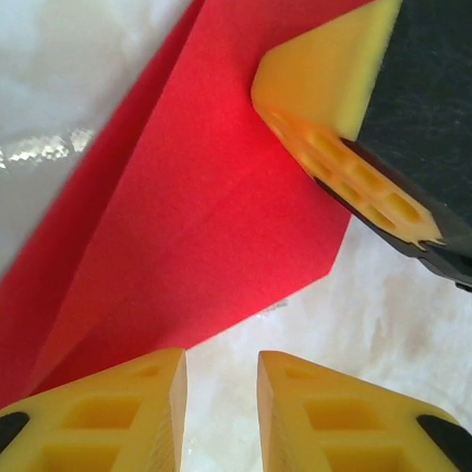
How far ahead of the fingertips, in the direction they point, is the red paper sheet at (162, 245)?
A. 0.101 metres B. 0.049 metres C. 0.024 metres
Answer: C
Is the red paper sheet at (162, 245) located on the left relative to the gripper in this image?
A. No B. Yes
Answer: B
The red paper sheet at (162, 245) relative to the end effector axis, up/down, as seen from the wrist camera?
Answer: up: 0.018 metres
